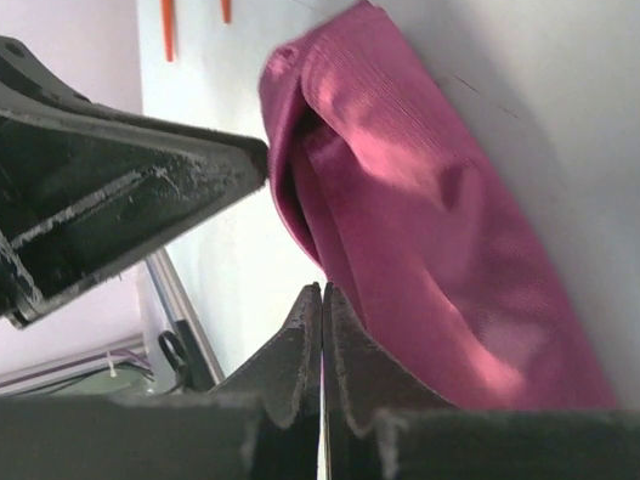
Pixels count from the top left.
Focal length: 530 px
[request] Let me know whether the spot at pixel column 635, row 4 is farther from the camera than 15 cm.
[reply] nope
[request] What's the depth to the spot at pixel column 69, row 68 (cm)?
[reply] roughly 51.5 cm
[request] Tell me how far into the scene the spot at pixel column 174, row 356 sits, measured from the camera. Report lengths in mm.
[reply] roughly 485 mm
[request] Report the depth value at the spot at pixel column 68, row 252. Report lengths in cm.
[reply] roughly 17.6 cm
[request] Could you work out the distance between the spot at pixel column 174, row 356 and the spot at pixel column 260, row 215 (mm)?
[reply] roughly 255 mm
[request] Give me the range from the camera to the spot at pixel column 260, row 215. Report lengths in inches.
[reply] roughly 11.2 in
